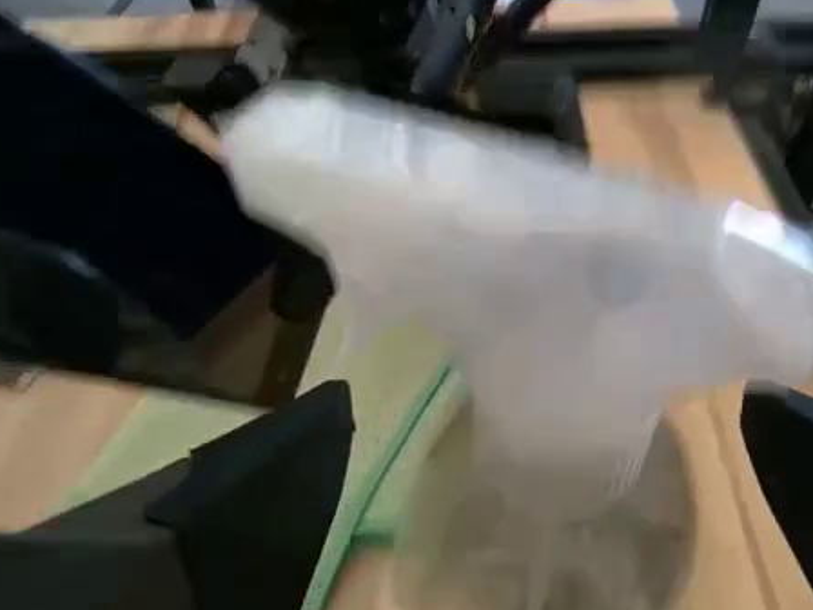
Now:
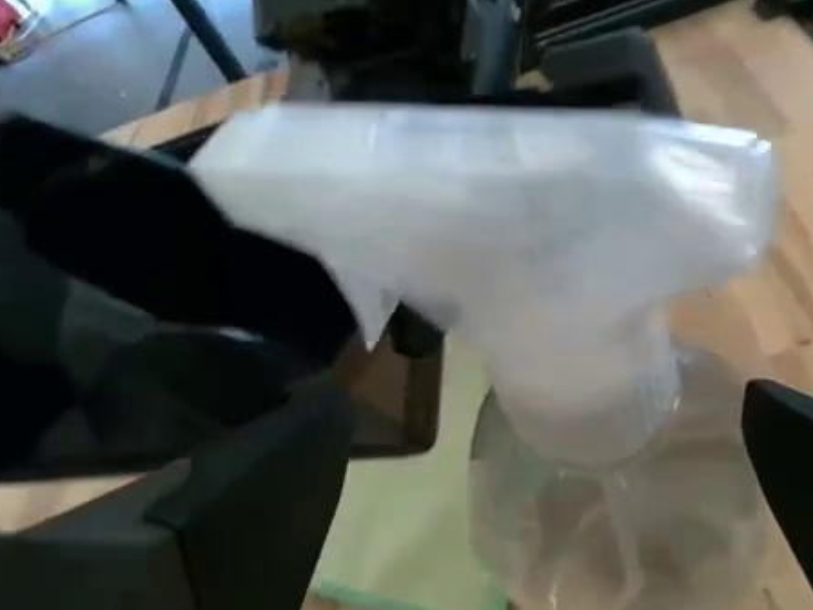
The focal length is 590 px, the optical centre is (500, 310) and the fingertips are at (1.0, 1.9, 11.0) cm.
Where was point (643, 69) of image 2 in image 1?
[569, 112]
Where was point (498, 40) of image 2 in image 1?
[447, 49]
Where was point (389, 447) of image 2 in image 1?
[238, 397]
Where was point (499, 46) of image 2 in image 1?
[448, 54]
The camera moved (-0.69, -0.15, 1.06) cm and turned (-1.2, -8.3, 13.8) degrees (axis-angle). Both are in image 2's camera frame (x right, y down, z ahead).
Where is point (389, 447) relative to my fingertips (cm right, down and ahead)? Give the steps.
Same point in image 1: (238, 397)
Lens distortion: too large to triangulate
Estimated depth ≈ 20.7 cm
Right of the camera = (x − centre x) × depth ÷ focal length = (389 − 500) × 20.7 ÷ 590 = -3.9 cm
Down from the camera = (y − centre y) × depth ÷ focal length = (447 − 310) × 20.7 ÷ 590 = 4.8 cm
From the fingertips = (right, down, depth) − fingertips = (-3.9, 4.8, 20.7) − (1.0, 1.9, 11.0) = (-4.9, 2.9, 9.7) cm
Would the fingertips close on that exact spot? no
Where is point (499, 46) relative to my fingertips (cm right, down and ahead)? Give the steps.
Same point in image 1: (448, 54)
Lens distortion: small, but the point shifts too little to triangulate reliably
Estimated depth ≈ 22.3 cm
Right of the camera = (x − centre x) × depth ÷ focal length = (499 − 500) × 22.3 ÷ 590 = 0.0 cm
Down from the camera = (y − centre y) × depth ÷ focal length = (46 − 310) × 22.3 ÷ 590 = -10.0 cm
From the fingertips = (right, down, depth) − fingertips = (0.0, -10.0, 22.3) − (1.0, 1.9, 11.0) = (-1.0, -11.9, 11.3) cm
Would the fingertips close on that exact spot? no
